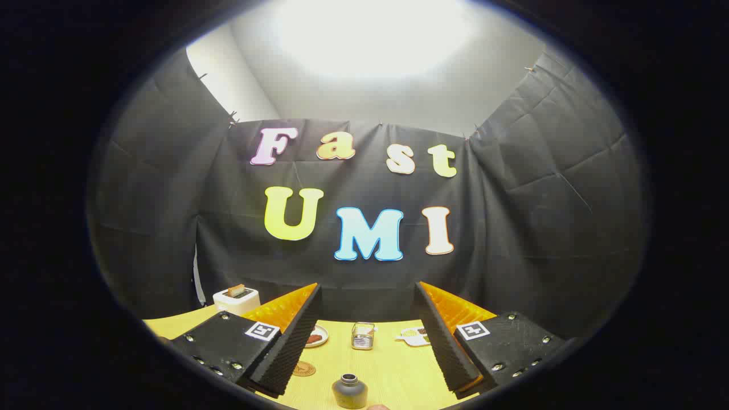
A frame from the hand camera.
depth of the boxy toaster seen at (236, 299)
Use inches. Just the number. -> 18.1
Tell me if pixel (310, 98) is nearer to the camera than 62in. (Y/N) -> N
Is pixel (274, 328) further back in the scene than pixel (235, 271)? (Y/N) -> N
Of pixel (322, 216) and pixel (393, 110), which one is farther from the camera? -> pixel (393, 110)
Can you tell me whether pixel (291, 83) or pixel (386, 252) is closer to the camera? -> pixel (386, 252)
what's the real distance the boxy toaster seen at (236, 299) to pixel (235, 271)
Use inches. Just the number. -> 16.7
